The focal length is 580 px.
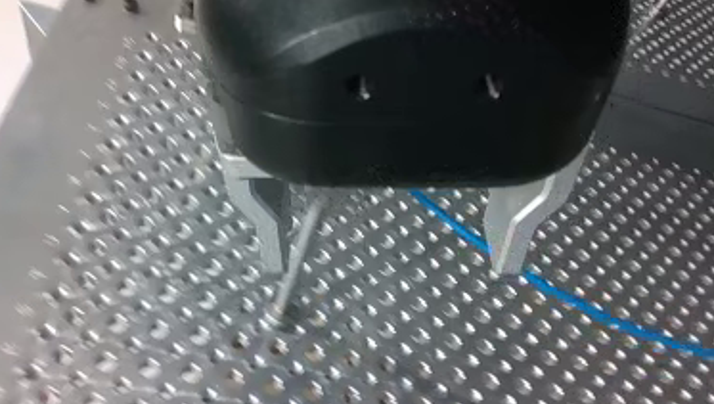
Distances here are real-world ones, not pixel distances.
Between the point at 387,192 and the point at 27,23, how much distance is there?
0.281m

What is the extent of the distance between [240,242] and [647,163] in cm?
34.1

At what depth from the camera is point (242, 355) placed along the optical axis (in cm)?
29.5

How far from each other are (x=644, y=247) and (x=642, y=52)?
0.248m

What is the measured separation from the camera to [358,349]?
0.314m

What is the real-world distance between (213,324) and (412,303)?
0.115 m

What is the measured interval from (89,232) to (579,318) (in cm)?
29.5

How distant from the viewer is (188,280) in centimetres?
31.2

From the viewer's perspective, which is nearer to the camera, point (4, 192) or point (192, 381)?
point (192, 381)

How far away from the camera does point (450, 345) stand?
334 millimetres

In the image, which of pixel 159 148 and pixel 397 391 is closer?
pixel 397 391

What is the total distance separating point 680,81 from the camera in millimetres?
568

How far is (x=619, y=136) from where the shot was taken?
0.490 m

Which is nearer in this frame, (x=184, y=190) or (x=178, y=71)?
(x=184, y=190)

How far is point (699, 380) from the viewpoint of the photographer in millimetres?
365

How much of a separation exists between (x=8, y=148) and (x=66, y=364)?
13.4 centimetres

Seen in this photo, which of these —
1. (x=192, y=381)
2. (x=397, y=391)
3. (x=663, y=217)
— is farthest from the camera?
(x=663, y=217)

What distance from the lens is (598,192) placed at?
0.442 m

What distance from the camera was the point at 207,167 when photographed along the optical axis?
35.6 cm

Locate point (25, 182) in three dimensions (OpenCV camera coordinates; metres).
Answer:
(-0.181, -0.010, 0.318)

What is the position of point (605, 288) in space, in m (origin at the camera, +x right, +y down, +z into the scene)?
(0.166, 0.057, 0.388)

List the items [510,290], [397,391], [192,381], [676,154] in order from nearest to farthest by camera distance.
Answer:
[192,381], [397,391], [510,290], [676,154]

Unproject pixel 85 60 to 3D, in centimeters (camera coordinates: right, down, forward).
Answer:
(-17.5, -9.1, 37.9)
